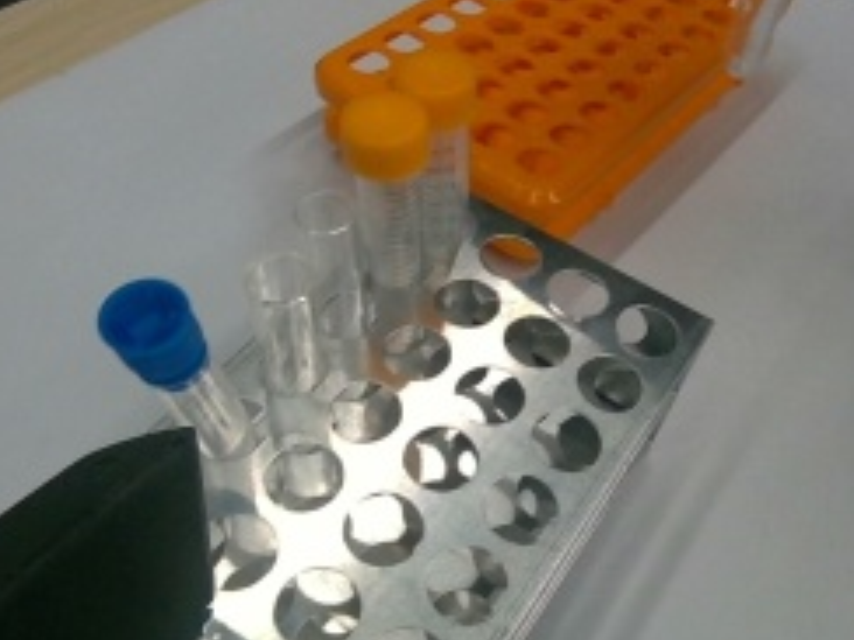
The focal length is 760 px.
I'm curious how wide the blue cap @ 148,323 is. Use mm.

14

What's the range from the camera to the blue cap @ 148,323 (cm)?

13.8

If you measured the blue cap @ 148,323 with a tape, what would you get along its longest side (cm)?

2.1

